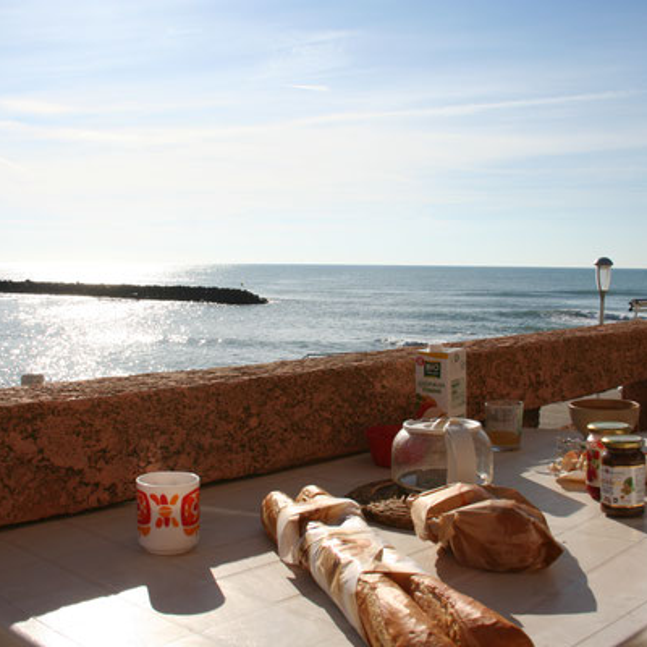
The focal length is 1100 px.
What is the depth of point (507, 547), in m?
1.260
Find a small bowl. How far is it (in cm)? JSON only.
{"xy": [604, 411], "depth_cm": 188.2}
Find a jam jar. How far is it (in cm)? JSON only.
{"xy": [623, 476], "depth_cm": 143.7}
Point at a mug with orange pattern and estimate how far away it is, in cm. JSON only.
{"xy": [169, 511], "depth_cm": 133.6}
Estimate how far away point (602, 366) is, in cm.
256.8
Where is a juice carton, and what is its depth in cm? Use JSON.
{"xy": [442, 380], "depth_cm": 175.4}
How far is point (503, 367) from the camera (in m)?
2.203
